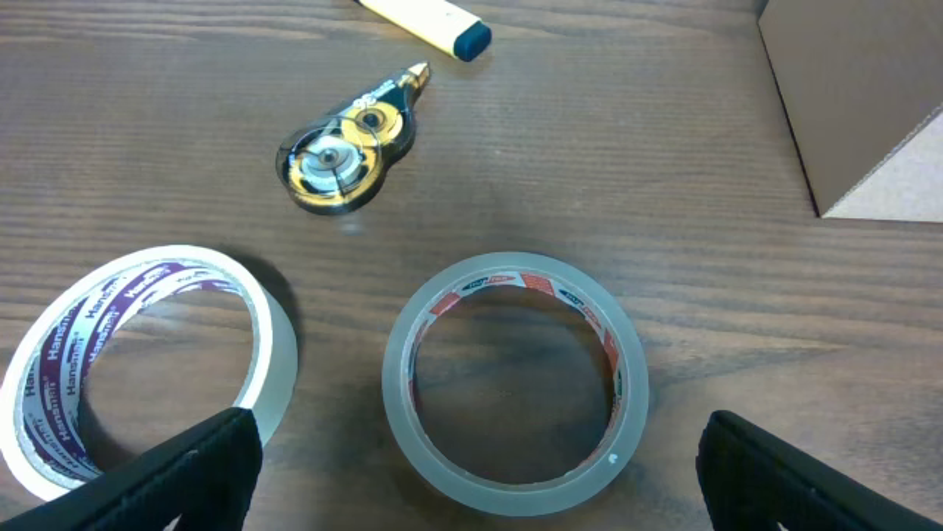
Teleop question: on the wrist feed, do I drive up or down to aim at the cardboard box at 852,49? Answer: up
For alignment with the white tape roll at 162,272, would you move the gripper left or right? Answer: left
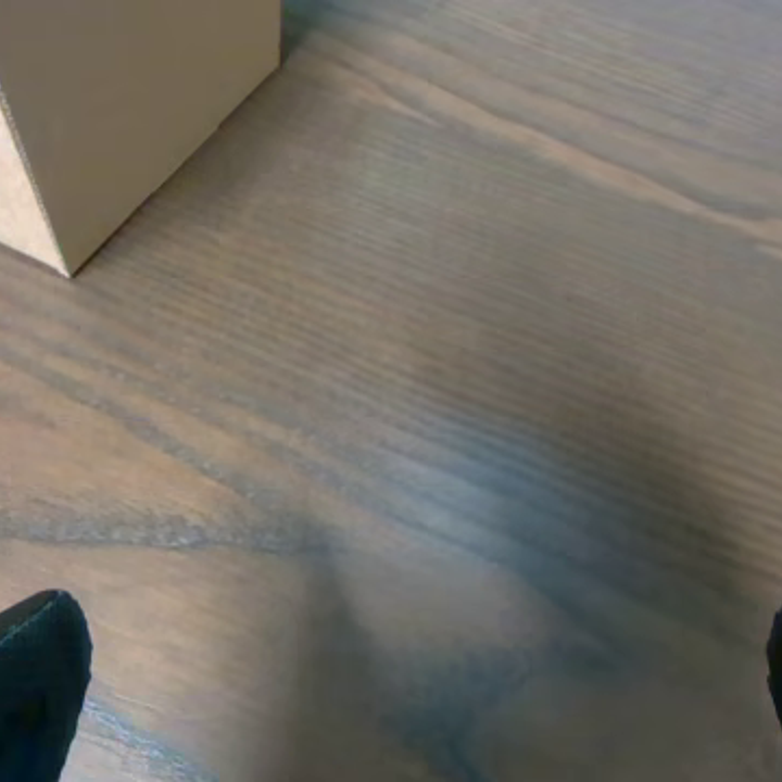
Teleop question: on the wrist feed, do I drive up or down to aim at the cardboard box at 20,109? Answer: up
For alignment with the cardboard box at 20,109, would you move the gripper left or right? Answer: left
